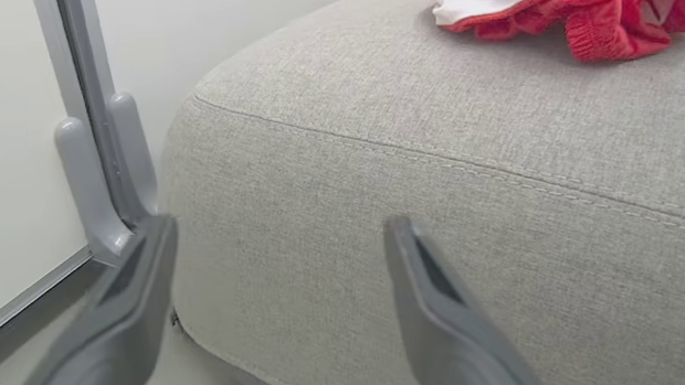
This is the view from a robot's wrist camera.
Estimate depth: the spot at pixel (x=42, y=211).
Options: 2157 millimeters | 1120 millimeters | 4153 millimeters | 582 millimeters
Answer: 582 millimeters
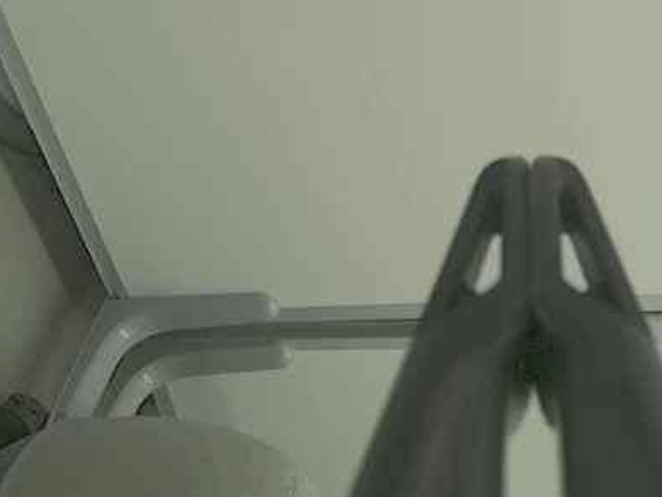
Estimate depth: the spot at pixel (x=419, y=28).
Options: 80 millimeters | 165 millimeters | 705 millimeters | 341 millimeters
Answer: 705 millimeters
